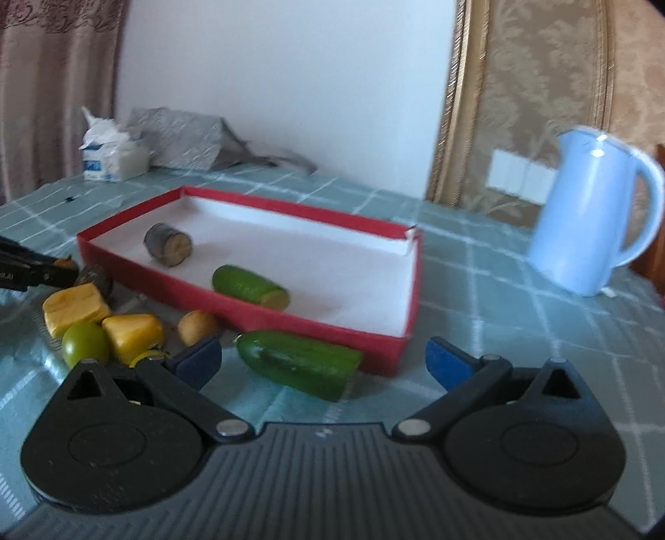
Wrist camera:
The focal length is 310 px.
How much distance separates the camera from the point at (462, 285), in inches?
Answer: About 12.4 in.
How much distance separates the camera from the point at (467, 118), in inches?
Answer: About 22.3 in.
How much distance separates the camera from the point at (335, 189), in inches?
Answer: About 22.8 in.
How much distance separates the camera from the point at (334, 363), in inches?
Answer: About 6.2 in.
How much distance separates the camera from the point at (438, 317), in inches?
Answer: About 10.3 in.
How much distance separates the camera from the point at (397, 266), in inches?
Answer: About 12.7 in.
